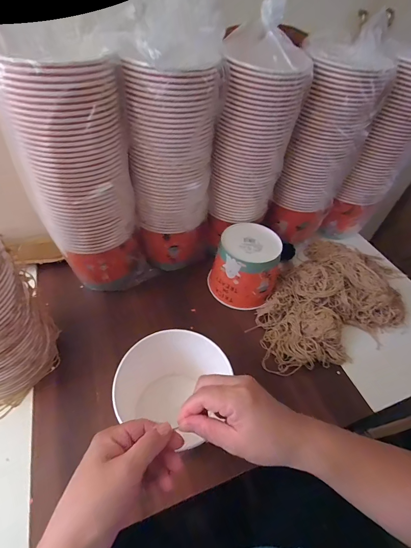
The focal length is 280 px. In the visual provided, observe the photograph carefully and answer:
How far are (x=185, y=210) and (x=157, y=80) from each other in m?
0.213

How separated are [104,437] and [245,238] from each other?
47.0 cm

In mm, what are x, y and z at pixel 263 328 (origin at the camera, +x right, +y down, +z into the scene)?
(126, 118, 620)

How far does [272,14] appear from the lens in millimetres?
418

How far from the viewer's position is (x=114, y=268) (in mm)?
615

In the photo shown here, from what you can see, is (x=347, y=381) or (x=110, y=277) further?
(x=110, y=277)

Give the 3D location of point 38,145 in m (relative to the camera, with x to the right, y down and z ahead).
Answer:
(-0.235, -0.181, 0.402)

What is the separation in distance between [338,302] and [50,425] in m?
0.597

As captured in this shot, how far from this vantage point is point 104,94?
15.50 inches

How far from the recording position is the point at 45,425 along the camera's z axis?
18.34 inches

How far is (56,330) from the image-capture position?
0.546m

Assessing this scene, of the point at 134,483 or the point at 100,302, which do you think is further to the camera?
the point at 100,302

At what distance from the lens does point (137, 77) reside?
40.3 centimetres

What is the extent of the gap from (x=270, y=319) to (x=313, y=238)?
1.266ft

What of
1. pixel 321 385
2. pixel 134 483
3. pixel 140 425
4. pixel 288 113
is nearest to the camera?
pixel 134 483

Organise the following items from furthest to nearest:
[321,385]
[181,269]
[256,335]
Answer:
[181,269] > [256,335] > [321,385]

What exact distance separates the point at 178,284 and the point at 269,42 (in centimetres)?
48.4

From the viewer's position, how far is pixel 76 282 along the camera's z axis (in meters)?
0.671

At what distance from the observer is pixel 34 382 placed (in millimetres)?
503

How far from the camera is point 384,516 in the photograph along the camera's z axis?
284 mm

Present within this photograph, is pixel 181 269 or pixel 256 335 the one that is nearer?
pixel 256 335

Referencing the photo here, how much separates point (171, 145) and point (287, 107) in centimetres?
20.1

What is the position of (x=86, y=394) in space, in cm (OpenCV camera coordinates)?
(-21.3, 21.4, 50.9)
